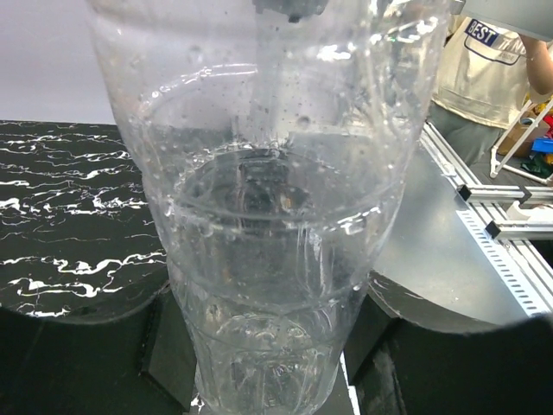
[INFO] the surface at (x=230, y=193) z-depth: 7.0 cm
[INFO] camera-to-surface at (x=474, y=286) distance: 58.6 cm
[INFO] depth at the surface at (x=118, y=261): 52.0 cm
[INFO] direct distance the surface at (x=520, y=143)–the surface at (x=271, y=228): 270.2 cm
